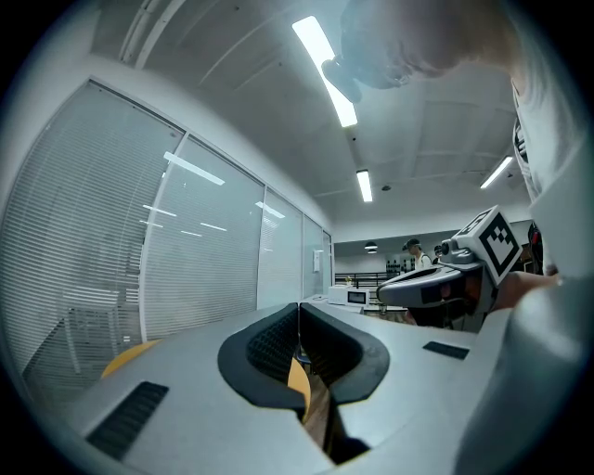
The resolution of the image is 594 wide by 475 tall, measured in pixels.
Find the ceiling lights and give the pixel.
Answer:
[315, 40]

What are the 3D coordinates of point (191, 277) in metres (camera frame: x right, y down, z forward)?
(-0.853, 0.335, 0.965)

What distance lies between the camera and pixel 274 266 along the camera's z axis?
187.3 centimetres

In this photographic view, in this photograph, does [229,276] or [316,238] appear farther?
[316,238]

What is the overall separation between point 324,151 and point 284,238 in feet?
6.532

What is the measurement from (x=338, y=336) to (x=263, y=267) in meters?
1.711

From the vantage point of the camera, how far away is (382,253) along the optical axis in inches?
185.66

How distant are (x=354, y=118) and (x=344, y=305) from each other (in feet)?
8.193

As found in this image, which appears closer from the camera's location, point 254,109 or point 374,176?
point 254,109

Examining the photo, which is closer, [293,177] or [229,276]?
[229,276]

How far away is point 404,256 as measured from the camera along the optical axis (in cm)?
464.4

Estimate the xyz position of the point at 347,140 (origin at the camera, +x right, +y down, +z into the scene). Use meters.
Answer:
(1.018, -1.922, 2.377)

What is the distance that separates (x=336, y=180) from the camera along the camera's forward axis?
3.406 meters

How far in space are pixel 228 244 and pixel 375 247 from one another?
191.94 inches

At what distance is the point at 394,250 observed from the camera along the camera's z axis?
479.4 cm

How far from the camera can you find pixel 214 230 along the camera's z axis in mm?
1207

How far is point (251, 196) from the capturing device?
1.669 m

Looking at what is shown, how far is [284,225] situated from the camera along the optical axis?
2.192 m
